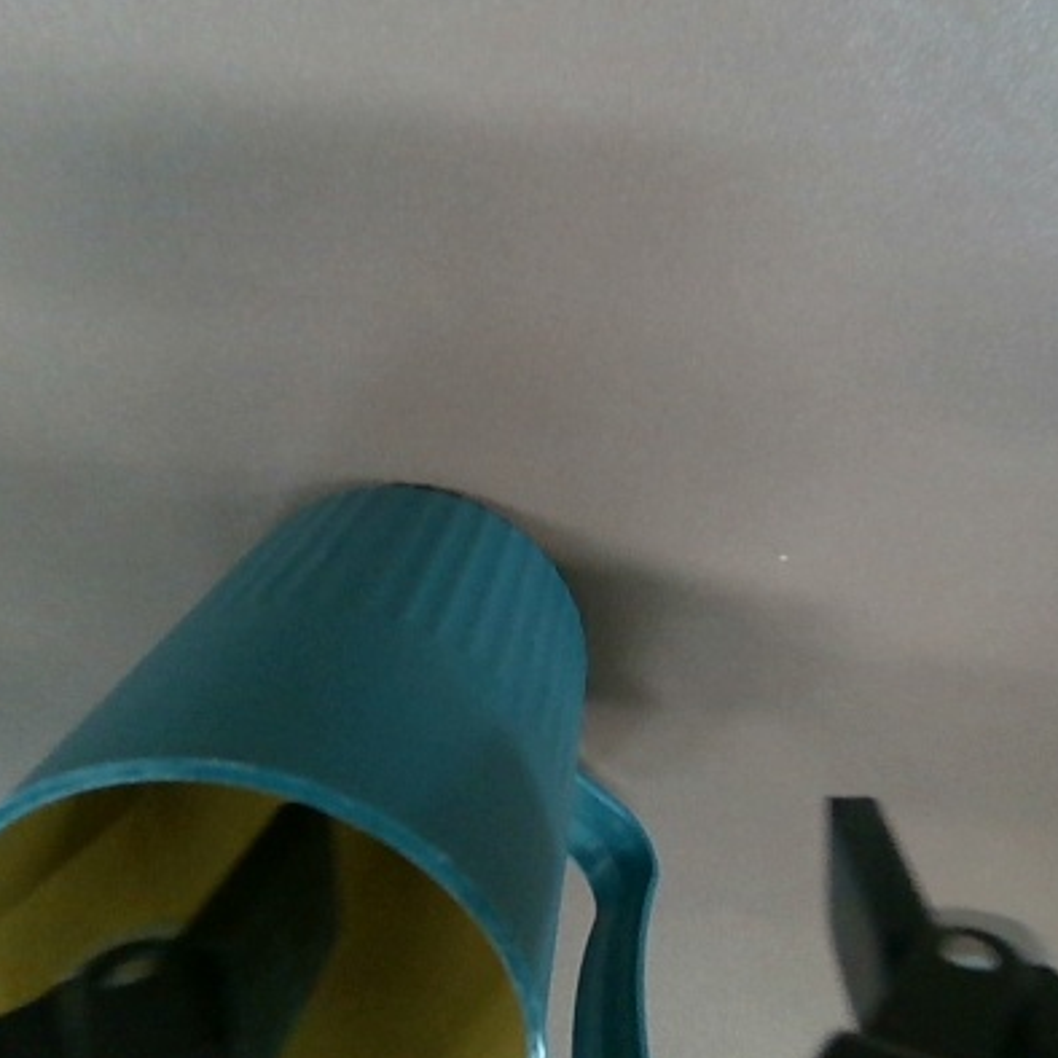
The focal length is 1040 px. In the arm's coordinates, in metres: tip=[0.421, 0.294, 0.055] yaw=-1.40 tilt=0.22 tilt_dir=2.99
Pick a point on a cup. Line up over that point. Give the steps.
Cup: at (401, 643)
Where the gripper would land: (580, 833)
Gap right in the picture ≈ -0.023 m
Gap up in the picture ≈ 0.038 m
Picture right, in the arm's axes = (cos(yaw), sin(yaw)) = (cos(-1.40), sin(-1.40)) = (0.170, -0.985)
Picture up, in the arm's axes = (-sin(yaw), cos(yaw)) = (0.985, 0.170)
Move = gap right * picture right + gap up * picture up = -0.023 * (0.170, -0.985) + 0.038 * (0.985, 0.170) = (0.034, 0.029) m
Goal = tip + move = (0.421, 0.294) + (0.034, 0.029) = (0.455, 0.323) m
Length of the move = sqrt(0.034^2 + 0.029^2) = 0.045 m
Lined up before the move (within 0.02 m)? 0.045 >= 0.02, so no
